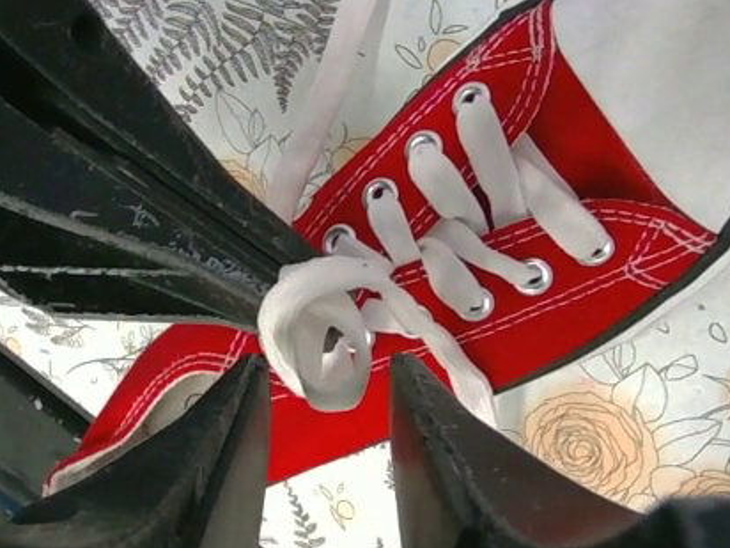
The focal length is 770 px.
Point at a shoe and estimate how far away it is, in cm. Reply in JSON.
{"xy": [571, 180], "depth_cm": 18.6}
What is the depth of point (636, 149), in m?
0.175
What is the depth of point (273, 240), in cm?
16.5
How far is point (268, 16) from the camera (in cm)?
26.1
